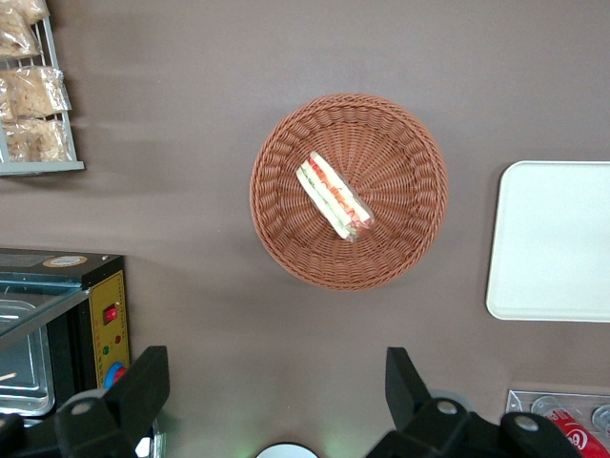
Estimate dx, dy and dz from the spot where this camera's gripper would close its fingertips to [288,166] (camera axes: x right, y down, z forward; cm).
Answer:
(-1.8, -15.9, 42.2)

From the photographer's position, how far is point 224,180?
0.609 metres

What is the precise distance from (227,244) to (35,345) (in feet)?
1.066

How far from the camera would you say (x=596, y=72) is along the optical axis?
544 millimetres

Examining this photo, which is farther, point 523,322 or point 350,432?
point 350,432

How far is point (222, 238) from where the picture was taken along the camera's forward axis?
2.067 feet

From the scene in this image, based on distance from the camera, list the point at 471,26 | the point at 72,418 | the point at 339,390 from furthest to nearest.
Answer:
the point at 339,390, the point at 471,26, the point at 72,418

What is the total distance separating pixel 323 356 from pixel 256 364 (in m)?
0.124

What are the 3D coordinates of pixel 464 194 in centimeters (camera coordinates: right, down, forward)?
(25.2, -6.4, 59.2)

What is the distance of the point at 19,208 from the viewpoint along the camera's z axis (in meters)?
0.638

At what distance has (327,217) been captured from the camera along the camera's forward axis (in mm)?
505

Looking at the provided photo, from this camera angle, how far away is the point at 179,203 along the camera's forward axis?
62.1 cm

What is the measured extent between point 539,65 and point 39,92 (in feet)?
2.467

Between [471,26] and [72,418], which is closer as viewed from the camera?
[72,418]

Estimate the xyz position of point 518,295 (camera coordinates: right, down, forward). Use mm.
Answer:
(357, 104, 621)

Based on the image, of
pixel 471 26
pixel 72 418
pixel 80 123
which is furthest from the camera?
pixel 80 123

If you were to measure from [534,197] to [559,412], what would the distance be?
382 mm

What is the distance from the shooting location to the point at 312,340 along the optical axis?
0.661 meters

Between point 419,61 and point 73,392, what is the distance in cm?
72.2

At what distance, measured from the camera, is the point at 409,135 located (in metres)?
0.538

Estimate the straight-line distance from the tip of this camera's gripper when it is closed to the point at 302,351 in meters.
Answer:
0.528

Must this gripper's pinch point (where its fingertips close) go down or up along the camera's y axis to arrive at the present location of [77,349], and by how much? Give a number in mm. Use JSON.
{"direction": "down", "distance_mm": 119}

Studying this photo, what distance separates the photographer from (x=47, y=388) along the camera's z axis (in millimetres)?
569

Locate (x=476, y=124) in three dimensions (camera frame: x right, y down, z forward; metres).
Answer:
(0.260, -0.169, 0.569)

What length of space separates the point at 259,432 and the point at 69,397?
0.337 m

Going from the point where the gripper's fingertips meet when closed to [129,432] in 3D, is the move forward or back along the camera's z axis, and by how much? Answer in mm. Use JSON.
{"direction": "back", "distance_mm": 48}

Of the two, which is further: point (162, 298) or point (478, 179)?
point (162, 298)
